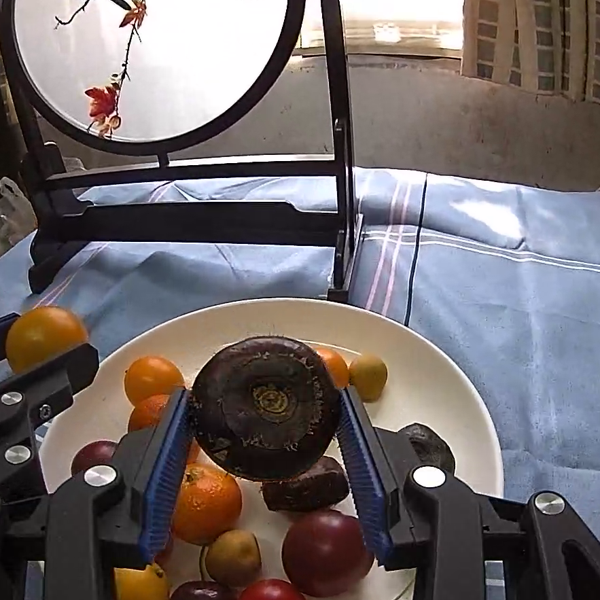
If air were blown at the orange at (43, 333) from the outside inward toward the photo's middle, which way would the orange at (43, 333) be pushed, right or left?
right

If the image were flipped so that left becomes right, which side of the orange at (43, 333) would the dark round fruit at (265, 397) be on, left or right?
left

